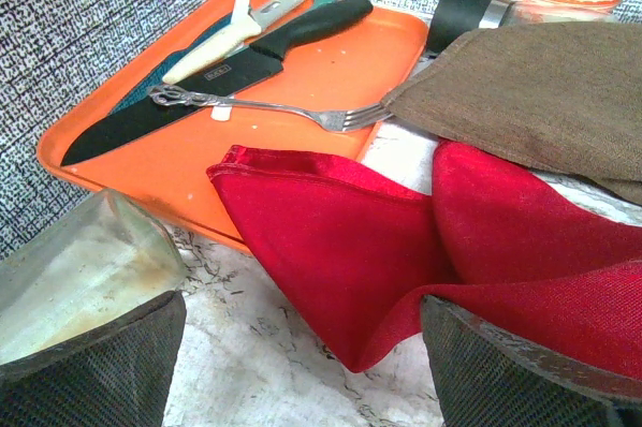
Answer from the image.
1. The red cloth @ (353, 244): which way does the brown cloth @ (544, 96) have to move to get there, right or left?
Left.
2. Gripper fingertips to the orange tray @ (346, 71), straight line: at most 100 mm?
No.
3. Considering only the image's vertical axis, to reach the red cloth @ (353, 244), which way does the brown cloth @ (544, 96) need to move?
Down.
4. Would the gripper's fingertips pass the red cloth @ (353, 244) on a forward move of 50 mm?
No.
